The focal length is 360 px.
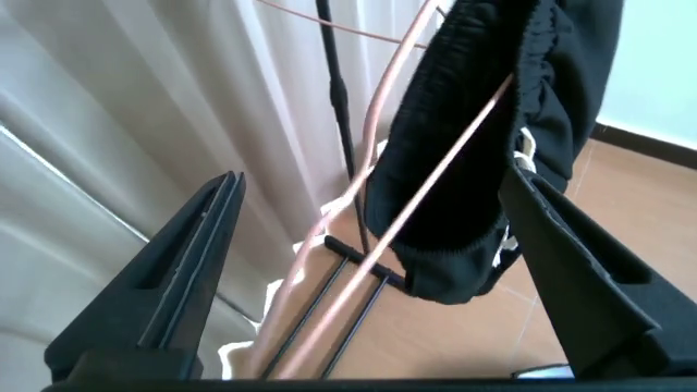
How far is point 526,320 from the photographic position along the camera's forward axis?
1.152 meters

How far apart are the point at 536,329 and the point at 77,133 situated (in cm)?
128.7

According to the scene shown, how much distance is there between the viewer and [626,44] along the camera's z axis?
124.9 cm

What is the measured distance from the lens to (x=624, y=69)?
4.279 ft

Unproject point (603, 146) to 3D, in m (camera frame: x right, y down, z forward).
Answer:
(1.089, -0.222, 1.486)

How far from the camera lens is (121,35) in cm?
51.3

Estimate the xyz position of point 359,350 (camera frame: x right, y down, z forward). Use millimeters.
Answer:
(48, 516, 1208)

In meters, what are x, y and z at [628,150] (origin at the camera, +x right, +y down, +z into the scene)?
(1.171, -0.200, 1.456)

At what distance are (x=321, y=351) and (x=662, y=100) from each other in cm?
155.1

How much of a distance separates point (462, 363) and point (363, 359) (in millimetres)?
319

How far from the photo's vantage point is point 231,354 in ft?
4.116

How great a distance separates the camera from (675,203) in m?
1.288

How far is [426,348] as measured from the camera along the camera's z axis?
117.0 centimetres

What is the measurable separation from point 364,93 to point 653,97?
1.095m

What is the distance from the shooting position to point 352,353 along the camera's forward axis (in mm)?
1208

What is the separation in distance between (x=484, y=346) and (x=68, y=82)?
4.040ft

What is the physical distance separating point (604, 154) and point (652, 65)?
14.11 inches

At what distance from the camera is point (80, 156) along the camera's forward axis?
55.2cm
